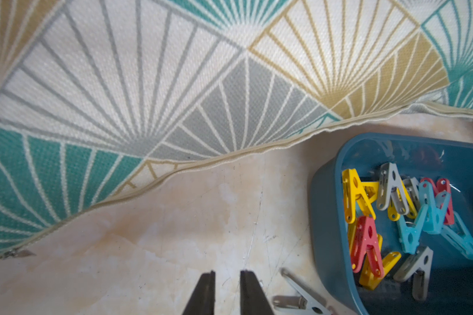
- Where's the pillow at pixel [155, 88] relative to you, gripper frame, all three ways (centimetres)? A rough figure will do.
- 3 cm left, 8 cm up and 4 cm forward.
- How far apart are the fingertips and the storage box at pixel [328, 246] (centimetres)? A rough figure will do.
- 13 cm.
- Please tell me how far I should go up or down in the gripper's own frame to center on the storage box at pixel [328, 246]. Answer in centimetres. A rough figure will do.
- 5 cm down.
